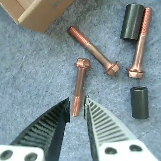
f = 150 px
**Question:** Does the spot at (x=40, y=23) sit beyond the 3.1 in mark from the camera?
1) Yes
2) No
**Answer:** 1) Yes

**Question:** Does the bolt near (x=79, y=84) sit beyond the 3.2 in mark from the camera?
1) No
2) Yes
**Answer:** 2) Yes

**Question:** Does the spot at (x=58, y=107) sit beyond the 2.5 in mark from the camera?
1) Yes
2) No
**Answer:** 1) Yes

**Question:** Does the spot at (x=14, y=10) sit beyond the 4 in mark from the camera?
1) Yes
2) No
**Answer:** 1) Yes

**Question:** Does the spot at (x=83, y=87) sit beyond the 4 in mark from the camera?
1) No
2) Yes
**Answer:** 2) Yes

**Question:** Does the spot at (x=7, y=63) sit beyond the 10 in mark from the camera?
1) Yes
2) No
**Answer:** 2) No

